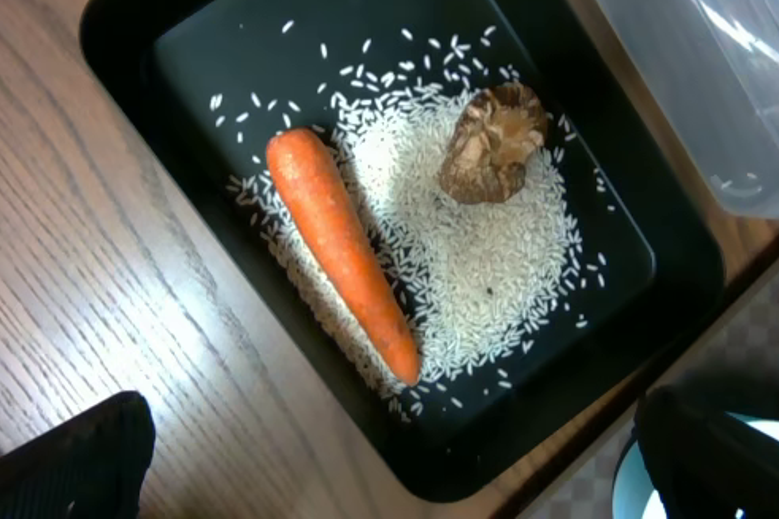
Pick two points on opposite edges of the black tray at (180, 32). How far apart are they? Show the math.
Physical span ≈ 19.3 cm
Opposite edges: (244, 271), (580, 30)
Span in the image = √((580 − 244)² + (271 − 30)²) = 413 px
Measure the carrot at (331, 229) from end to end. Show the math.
Physical span ≈ 13.2 cm
Opposite edges: (284, 134), (408, 382)
Span in the image = √((408 − 284)² + (382 − 134)²) = 277 px
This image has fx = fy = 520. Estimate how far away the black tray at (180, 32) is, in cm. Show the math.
Depth = focal length × physical span ÷ span in the image = 520 × 19.3 ÷ 413 = 24.3 cm
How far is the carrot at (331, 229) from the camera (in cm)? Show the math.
Depth = focal length × physical span ÷ span in the image = 520 × 13.2 ÷ 277 = 24.8 cm
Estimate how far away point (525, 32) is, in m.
0.259
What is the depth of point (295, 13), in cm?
25.1
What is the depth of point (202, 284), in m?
0.254
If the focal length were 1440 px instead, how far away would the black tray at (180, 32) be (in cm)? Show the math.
Depth = focal length × physical span ÷ span in the image = 1440 × 19.3 ÷ 413 = 67.3 cm
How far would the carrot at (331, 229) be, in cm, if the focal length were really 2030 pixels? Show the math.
Depth = focal length × physical span ÷ span in the image = 2030 × 13.2 ÷ 277 = 96.7 cm
